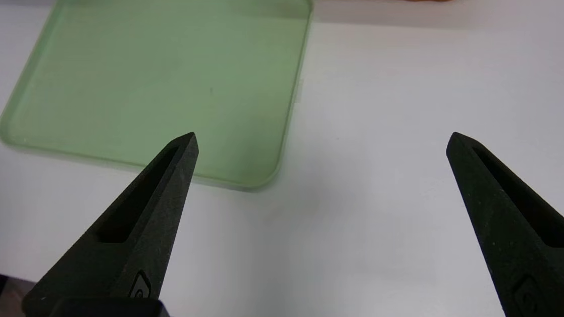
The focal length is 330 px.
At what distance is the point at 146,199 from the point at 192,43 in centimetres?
38.8

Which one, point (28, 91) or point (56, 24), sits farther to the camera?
point (56, 24)

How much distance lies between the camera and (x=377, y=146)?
351mm

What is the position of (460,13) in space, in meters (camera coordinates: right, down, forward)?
(0.216, -0.174, 0.384)

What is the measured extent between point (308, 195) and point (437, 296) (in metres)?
0.154

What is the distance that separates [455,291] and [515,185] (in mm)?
259

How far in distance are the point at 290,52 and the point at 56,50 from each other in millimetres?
335

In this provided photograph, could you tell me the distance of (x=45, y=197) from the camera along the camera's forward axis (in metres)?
0.401

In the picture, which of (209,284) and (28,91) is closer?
(209,284)

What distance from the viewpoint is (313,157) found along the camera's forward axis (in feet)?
1.180

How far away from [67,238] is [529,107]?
53.2 cm

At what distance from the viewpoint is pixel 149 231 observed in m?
0.080

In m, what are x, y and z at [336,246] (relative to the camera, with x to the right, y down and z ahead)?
(0.055, 0.088, 0.327)

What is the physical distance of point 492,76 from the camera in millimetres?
354

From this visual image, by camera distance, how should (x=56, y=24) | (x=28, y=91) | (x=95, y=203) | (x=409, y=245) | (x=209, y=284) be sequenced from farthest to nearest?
(x=56, y=24)
(x=28, y=91)
(x=95, y=203)
(x=209, y=284)
(x=409, y=245)

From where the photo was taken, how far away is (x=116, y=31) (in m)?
0.460

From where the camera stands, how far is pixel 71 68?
0.452m

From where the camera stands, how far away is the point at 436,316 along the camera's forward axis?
0.963 feet

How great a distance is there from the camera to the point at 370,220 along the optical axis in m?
0.329

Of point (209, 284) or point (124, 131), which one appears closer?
point (209, 284)

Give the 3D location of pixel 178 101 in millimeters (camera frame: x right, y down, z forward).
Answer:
(-127, -71, 408)

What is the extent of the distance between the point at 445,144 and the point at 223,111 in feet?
0.823

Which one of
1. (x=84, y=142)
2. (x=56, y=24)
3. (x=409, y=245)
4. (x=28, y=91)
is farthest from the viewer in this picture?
(x=56, y=24)
